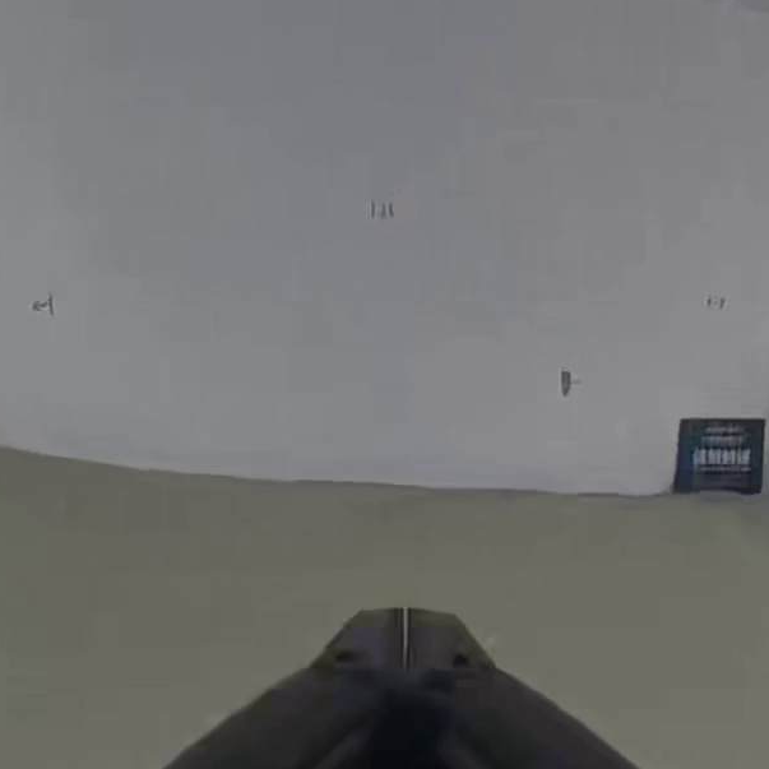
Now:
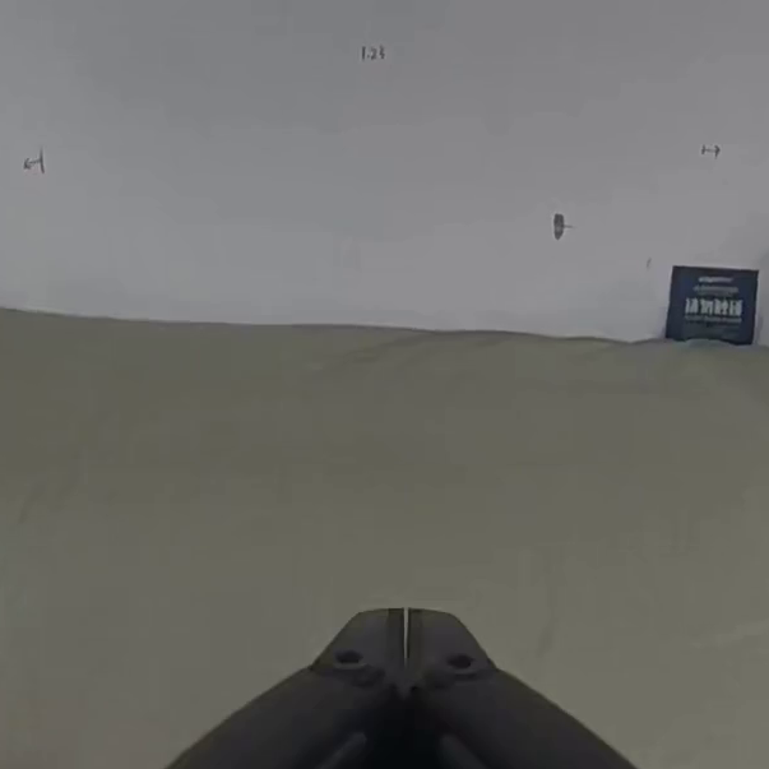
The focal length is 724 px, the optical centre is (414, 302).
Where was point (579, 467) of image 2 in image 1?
[593, 630]
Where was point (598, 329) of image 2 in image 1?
[608, 485]
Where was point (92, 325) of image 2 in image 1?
[97, 472]
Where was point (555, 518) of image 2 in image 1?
[570, 684]
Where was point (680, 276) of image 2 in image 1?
[687, 428]
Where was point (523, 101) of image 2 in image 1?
[530, 258]
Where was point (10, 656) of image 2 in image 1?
out of view
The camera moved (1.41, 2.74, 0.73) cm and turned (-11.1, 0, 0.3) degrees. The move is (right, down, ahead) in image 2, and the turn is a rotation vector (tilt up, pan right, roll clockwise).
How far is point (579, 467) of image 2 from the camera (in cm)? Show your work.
Match in image 1: (593, 630)
Lens distortion: too large to triangulate
Depth: about 75.8 cm
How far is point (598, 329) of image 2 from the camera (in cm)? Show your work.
Match in image 1: (608, 485)
Lens distortion: too large to triangulate
Depth: about 129.9 cm
